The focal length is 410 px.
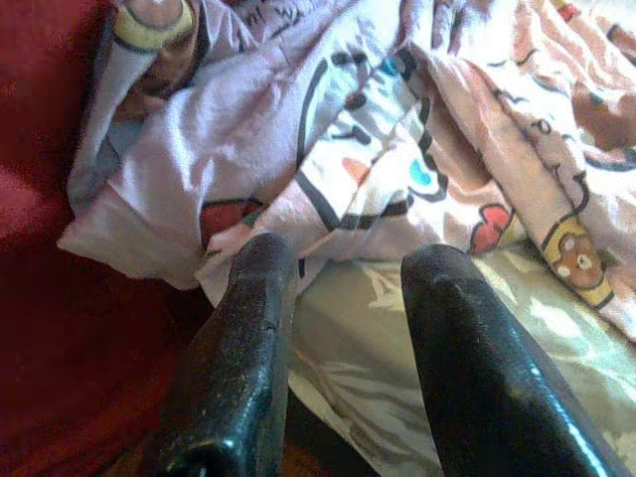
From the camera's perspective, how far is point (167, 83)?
28.6 cm

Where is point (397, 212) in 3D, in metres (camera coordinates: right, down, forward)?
(0.055, -0.019, 0.288)

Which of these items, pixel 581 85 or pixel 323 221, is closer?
pixel 323 221

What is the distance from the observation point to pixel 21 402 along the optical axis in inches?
14.53

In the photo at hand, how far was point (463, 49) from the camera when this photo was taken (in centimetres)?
49.4

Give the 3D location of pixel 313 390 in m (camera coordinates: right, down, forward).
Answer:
(-0.006, 0.150, 0.399)

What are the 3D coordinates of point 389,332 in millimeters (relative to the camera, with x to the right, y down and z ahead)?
(54, 72, 312)

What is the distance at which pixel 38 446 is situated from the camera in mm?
425

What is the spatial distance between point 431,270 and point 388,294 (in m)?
0.233

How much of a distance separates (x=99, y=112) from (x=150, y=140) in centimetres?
3.3

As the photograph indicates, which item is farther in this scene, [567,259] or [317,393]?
[317,393]

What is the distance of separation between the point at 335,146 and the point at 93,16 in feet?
0.544

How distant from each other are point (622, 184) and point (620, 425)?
19.7cm

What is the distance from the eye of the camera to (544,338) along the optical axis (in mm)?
308

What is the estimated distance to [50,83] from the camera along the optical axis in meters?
0.228

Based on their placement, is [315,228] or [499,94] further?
[499,94]

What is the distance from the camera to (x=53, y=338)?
0.350m

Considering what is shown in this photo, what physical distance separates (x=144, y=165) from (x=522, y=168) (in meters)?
0.296

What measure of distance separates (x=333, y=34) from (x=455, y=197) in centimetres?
17.6

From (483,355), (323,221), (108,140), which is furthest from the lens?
(108,140)

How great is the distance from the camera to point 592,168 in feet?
1.143

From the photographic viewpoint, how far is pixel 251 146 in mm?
283

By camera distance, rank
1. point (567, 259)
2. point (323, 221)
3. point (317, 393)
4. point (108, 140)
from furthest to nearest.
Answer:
point (317, 393), point (567, 259), point (108, 140), point (323, 221)
